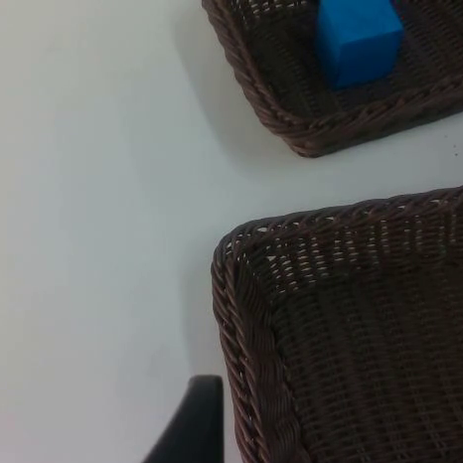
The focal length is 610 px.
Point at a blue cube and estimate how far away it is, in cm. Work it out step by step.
Pixel: (360, 32)
Edges: (316, 44), (399, 44)
Size in pixels = 399 - 316 = 83 px
Real size ~ 6.5 cm
Depth = focal length * real size / size in pixels = 610 * 6.5 / 83 = 47.8 cm
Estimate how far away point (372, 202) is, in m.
0.397
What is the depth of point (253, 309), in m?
0.395
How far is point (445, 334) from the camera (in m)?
0.406
